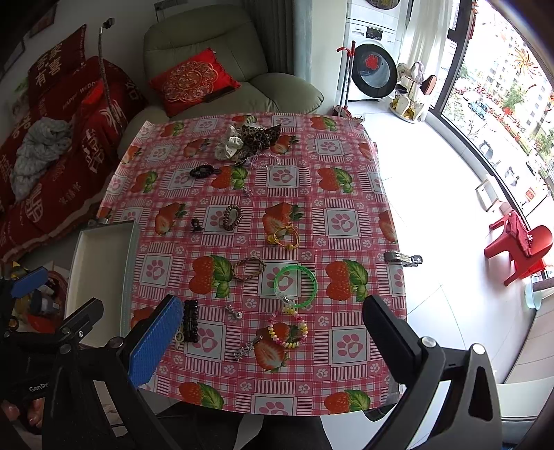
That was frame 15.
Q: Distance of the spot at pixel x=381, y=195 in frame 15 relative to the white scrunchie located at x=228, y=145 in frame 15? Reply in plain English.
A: About 39.8 cm.
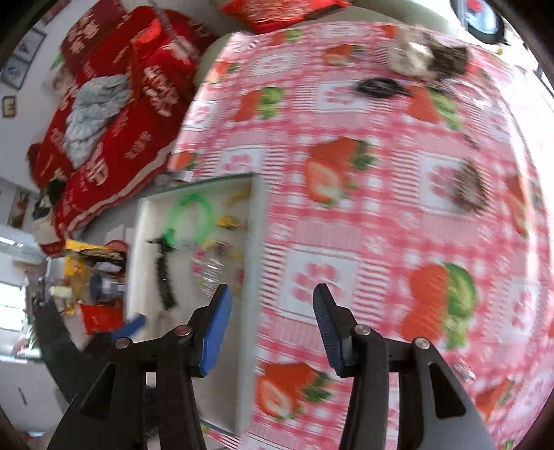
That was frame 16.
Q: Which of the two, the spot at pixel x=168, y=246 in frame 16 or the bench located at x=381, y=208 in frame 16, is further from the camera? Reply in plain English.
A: That would be the spot at pixel x=168, y=246 in frame 16.
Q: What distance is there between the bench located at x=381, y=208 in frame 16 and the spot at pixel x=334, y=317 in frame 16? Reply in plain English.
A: roughly 14.3 cm
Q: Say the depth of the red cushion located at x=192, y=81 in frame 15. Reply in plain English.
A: The red cushion located at x=192, y=81 in frame 15 sits about 85.6 cm away.
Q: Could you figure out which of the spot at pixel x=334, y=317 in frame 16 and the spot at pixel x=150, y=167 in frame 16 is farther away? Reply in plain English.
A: The spot at pixel x=150, y=167 in frame 16 is further.
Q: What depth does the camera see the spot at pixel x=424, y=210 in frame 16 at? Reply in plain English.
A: Around 16.8 cm.
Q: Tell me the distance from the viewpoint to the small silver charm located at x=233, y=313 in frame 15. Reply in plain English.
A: I'd estimate 35.3 cm.
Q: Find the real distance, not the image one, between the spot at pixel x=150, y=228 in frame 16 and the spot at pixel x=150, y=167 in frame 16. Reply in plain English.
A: The distance is about 97.1 cm.
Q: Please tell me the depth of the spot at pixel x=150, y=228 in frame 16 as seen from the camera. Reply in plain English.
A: The spot at pixel x=150, y=228 in frame 16 sits about 30.4 cm away.
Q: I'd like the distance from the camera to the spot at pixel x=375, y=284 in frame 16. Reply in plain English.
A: Close to 17.4 cm.
